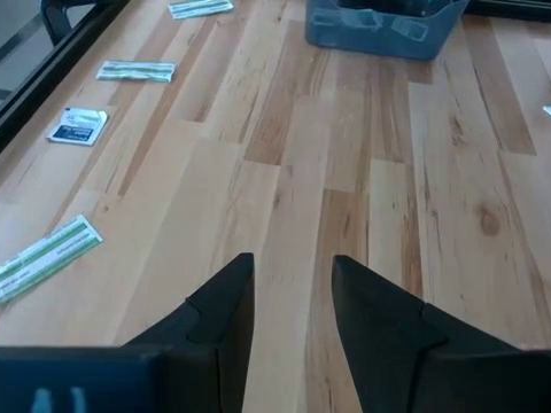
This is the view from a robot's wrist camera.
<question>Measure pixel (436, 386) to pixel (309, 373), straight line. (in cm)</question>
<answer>It comes to 22.0 centimetres.</answer>
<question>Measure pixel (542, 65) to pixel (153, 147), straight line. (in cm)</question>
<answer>It comes to 52.5 centimetres.</answer>
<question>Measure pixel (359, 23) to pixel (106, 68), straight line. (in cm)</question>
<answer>It comes to 32.6 centimetres.</answer>
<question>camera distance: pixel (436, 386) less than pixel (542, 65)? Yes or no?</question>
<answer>Yes.</answer>
